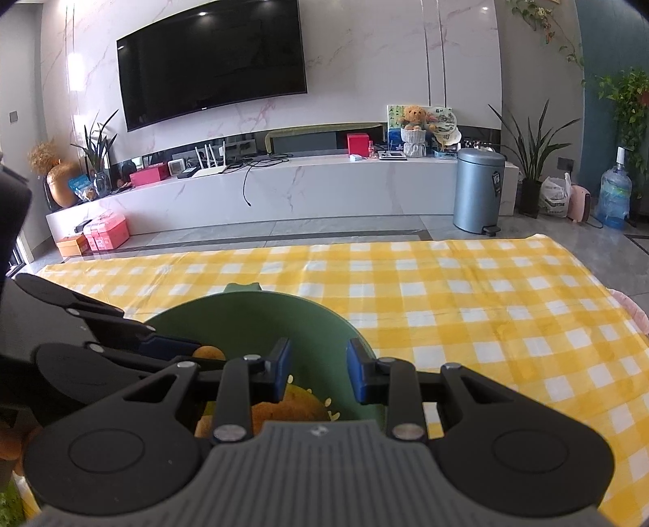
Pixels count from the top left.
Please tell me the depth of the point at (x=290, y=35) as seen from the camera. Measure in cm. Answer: 125.3 cm
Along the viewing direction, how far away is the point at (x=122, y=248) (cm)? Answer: 162.3 cm
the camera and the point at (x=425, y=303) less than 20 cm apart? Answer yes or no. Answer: No
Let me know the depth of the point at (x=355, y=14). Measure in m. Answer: 1.231 m
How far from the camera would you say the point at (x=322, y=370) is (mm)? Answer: 216 mm
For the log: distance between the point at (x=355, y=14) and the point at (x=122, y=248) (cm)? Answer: 197.0 cm
